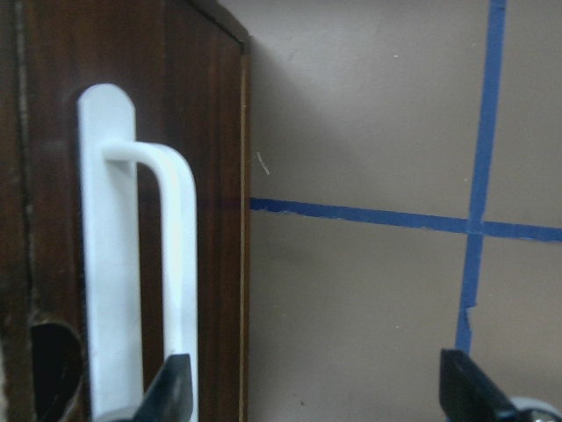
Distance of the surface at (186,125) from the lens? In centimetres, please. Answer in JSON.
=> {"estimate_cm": 22.5}
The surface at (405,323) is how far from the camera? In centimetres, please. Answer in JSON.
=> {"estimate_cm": 29.7}
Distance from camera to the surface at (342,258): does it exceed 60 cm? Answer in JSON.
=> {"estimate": false}
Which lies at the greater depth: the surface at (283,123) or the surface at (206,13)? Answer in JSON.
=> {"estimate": "surface at (283,123)"}
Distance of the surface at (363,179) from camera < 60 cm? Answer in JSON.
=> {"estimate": true}
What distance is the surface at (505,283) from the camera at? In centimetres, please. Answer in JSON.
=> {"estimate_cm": 27.2}
